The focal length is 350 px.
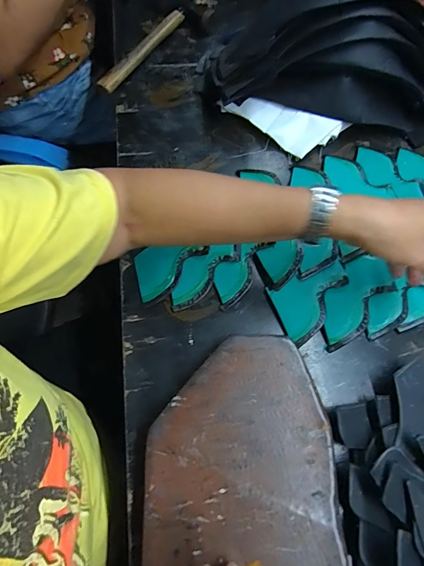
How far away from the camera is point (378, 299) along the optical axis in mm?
417

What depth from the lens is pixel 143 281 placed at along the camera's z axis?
16.14 inches

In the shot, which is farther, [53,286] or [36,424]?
[53,286]

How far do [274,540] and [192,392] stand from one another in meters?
0.139

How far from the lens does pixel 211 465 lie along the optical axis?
34.2 centimetres

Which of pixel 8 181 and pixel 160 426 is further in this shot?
pixel 160 426

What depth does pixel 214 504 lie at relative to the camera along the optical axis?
0.331 metres

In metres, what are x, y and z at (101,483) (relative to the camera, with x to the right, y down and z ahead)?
(-0.122, 0.217, 0.397)

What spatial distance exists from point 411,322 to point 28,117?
0.770 metres

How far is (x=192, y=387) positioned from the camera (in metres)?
0.367

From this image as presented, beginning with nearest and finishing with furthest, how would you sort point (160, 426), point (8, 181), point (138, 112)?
point (8, 181) < point (160, 426) < point (138, 112)

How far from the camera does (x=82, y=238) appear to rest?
26.3 centimetres

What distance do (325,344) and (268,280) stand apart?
9.4 centimetres

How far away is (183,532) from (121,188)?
0.995 feet

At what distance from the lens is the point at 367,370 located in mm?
408

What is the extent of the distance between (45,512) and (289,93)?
0.526 meters

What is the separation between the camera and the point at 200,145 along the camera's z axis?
0.500 meters

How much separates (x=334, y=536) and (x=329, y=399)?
0.381 feet

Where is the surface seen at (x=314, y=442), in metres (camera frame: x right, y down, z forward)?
(0.096, 0.151, 0.356)

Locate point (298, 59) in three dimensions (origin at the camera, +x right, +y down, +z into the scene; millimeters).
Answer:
(110, -288, 441)

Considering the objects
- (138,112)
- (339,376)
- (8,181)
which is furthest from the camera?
(138,112)

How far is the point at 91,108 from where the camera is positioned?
674 millimetres

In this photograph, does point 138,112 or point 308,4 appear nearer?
point 308,4
